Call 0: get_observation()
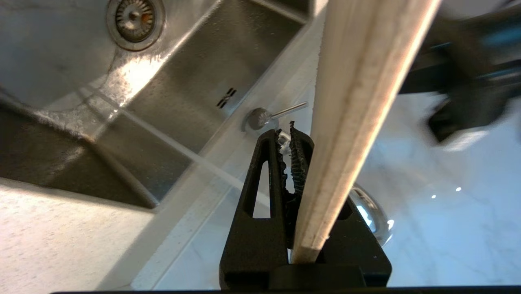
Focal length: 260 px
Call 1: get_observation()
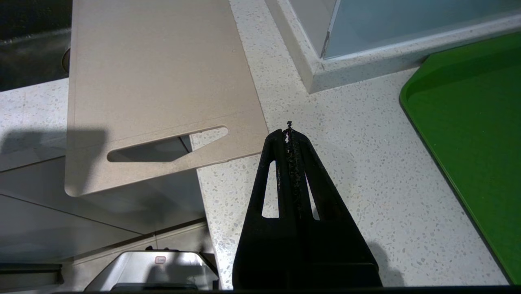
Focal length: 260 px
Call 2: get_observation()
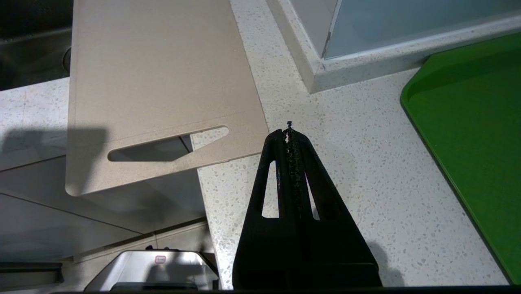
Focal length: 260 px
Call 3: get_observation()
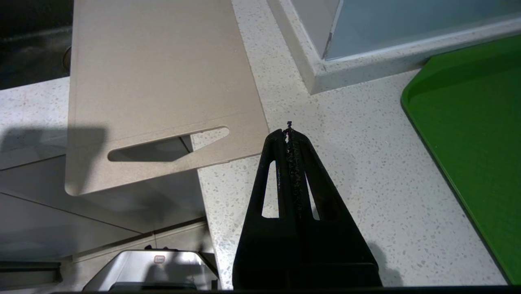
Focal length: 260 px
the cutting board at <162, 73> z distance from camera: 340 mm
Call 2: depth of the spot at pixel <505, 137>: 323 mm
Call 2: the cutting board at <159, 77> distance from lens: 339 mm
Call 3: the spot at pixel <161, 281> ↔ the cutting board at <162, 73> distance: 684 mm
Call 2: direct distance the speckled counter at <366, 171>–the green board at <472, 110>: 175 mm
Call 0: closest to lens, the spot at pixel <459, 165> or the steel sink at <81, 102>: the steel sink at <81, 102>
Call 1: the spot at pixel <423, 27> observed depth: 327 mm
